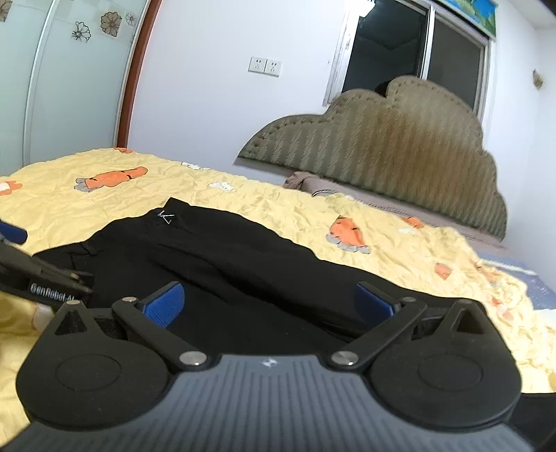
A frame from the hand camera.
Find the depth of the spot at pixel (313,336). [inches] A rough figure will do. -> roughly 10 inches
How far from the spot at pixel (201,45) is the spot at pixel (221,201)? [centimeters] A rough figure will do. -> roughly 119 centimeters
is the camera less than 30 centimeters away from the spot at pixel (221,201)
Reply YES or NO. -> NO
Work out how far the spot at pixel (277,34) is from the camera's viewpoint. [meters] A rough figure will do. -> roughly 1.17 meters
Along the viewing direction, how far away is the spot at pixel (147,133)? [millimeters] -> roughly 1384 millimeters
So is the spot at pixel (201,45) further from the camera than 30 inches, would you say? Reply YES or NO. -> YES
